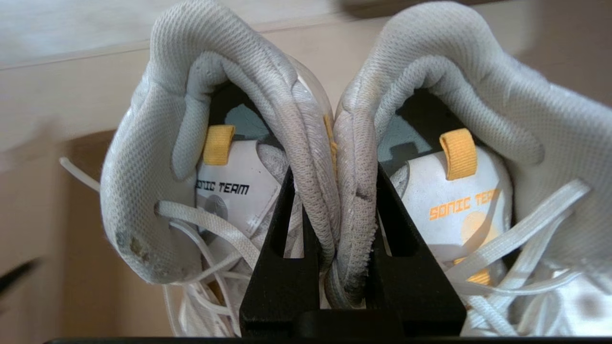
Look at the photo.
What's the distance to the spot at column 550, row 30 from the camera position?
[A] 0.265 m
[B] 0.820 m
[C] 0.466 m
[C]
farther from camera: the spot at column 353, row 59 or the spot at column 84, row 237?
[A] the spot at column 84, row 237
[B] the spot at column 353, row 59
[B]
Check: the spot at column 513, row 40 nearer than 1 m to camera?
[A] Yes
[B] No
[A]
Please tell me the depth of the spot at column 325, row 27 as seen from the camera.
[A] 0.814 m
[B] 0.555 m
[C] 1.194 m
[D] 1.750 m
[B]
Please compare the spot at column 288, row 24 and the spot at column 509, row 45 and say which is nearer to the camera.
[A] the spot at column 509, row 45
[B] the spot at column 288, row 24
[A]
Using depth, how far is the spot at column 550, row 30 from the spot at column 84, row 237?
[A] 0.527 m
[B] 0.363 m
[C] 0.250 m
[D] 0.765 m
[D]
